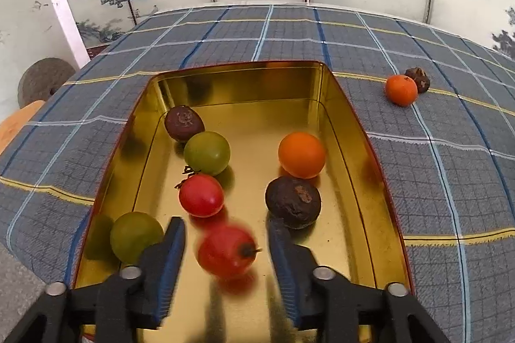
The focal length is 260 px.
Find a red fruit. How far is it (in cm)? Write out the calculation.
Location: (202, 195)
Opposite edges: (178, 195), (223, 195)
Size in pixels = 223 - 178 = 45 px
True size ~ 3.1 cm
Distance = focal length * true size / size in pixels = 260 * 3.1 / 45 = 17.9 cm
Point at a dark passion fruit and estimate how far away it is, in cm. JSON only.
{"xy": [292, 199], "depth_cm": 15.4}
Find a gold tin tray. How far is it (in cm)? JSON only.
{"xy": [255, 103], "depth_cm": 26.4}
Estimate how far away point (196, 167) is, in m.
0.192
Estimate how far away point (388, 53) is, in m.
0.330
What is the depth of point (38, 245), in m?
0.179
